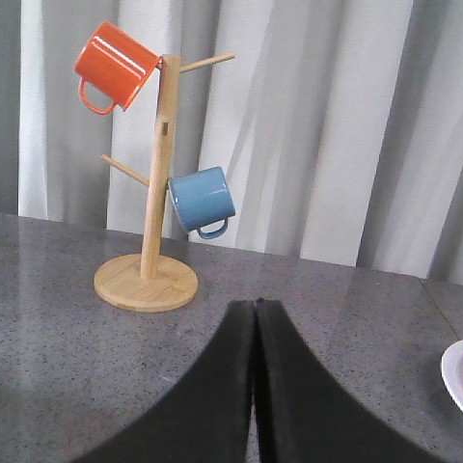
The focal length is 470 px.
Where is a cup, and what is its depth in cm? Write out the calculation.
Position in the image: (200, 195)
Opposite edges: (176, 212), (231, 197)
Apparent span = sqrt((231 - 176)**2 + (212 - 197)**2) = 57 px
True span ~ 6.7 cm
Distance = focal length * true span / apparent span = 470 * 6.7 / 57 = 55.2 cm
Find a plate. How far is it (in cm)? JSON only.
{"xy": [454, 357], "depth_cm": 52.7}
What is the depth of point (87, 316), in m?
0.536
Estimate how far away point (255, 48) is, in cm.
63.4
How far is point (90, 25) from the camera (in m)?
0.671
